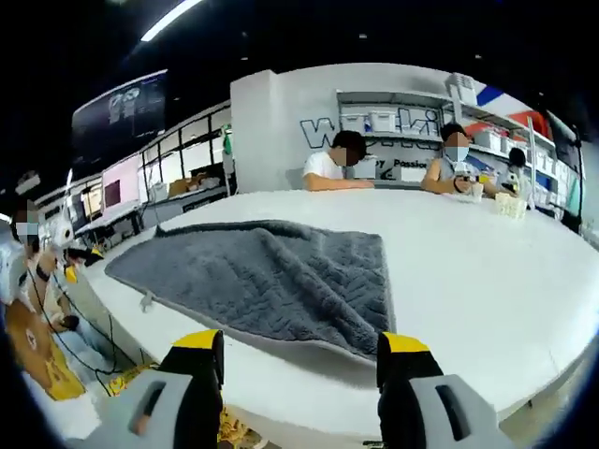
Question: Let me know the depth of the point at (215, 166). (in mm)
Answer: Around 3304 mm.

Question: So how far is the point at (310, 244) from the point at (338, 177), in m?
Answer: Around 1.099 m.

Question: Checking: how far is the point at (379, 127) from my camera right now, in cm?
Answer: Around 189.3 cm.

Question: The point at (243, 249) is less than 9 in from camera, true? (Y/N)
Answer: N.

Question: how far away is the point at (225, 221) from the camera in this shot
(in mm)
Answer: Around 659 mm.

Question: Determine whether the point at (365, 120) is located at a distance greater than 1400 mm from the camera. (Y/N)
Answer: Y.

